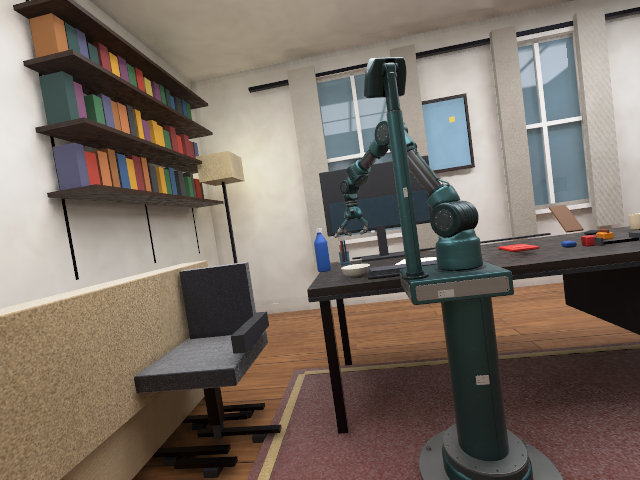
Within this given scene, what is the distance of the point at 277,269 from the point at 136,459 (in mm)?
2694

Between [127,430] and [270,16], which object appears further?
[270,16]

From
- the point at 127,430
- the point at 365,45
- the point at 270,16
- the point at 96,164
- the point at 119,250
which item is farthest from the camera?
the point at 365,45

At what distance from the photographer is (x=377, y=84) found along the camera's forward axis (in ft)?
3.545

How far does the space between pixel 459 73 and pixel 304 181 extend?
2153mm

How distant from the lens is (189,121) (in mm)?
3147

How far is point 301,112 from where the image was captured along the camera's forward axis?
12.157ft

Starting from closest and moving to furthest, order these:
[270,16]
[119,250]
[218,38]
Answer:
[119,250]
[270,16]
[218,38]

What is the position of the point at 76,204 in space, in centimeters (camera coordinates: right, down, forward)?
(-165.1, -24.1, 214.0)

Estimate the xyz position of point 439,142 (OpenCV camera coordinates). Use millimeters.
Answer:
(1374, -1121, 3630)

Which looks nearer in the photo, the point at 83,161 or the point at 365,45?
the point at 83,161

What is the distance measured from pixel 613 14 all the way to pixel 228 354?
4.894 m

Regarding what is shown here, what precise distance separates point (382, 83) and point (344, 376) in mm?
1761

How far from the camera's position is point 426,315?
3.118 meters

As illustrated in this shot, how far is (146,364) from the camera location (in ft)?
4.896

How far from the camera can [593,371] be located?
1749 millimetres

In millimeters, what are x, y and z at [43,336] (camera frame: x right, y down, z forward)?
(-916, 320, 1046)

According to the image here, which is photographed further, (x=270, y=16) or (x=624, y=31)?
(x=624, y=31)

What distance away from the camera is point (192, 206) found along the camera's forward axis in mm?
3515

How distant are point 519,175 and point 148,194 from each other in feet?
12.000

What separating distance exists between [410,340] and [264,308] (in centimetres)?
206.3

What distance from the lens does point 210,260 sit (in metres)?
3.894

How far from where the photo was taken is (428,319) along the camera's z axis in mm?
2997
